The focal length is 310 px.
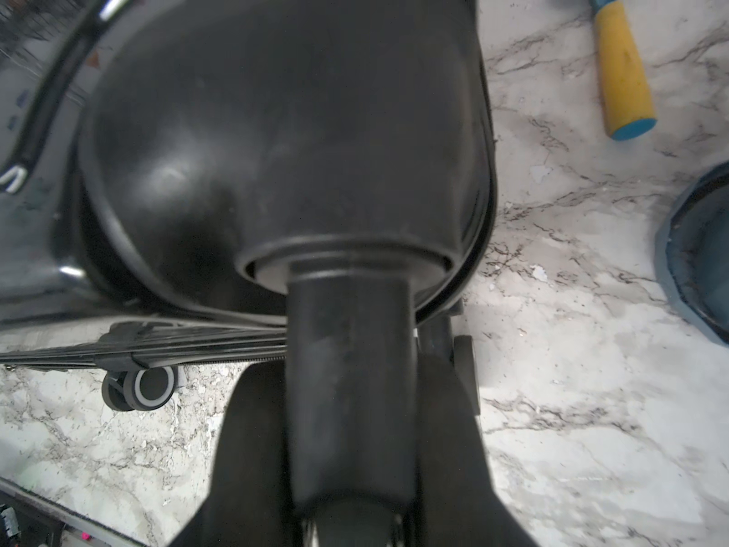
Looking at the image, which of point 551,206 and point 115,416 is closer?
point 551,206

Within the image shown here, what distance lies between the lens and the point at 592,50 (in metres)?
0.268

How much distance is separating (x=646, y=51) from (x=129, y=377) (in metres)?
0.522

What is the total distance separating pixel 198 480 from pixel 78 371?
0.232 meters

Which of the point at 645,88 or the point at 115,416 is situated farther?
the point at 115,416

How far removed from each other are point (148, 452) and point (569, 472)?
42.4cm

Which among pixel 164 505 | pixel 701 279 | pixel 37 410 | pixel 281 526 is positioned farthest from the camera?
pixel 37 410

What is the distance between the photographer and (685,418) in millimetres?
231

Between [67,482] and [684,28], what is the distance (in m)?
0.776

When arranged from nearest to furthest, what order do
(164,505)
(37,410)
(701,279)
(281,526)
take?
1. (281,526)
2. (701,279)
3. (164,505)
4. (37,410)

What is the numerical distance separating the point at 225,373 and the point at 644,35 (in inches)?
18.63

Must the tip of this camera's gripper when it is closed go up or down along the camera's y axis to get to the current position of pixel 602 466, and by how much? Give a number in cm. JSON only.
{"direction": "down", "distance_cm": 8.2}

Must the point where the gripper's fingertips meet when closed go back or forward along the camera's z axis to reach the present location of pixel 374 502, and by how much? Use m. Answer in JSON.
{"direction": "back", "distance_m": 0.042}

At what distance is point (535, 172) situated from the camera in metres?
0.270

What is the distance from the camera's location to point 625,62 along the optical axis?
0.806 feet

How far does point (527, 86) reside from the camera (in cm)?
27.9

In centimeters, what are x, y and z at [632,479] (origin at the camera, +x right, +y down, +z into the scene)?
(19.1, 13.7, 23.5)

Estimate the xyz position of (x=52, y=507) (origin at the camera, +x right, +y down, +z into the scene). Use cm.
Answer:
(-41.0, 28.6, 37.2)

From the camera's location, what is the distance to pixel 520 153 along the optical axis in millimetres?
275

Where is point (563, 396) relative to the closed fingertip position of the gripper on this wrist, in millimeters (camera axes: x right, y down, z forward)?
(160, 39, 155)

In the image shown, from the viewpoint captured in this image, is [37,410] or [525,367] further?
[37,410]

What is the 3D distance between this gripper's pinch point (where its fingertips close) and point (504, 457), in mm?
217

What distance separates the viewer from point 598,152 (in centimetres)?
26.0

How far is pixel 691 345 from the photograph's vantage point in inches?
9.25

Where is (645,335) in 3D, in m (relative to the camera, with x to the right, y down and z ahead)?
(0.205, 0.043, 0.242)

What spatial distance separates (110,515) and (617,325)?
0.561m

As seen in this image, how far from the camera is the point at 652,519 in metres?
0.230
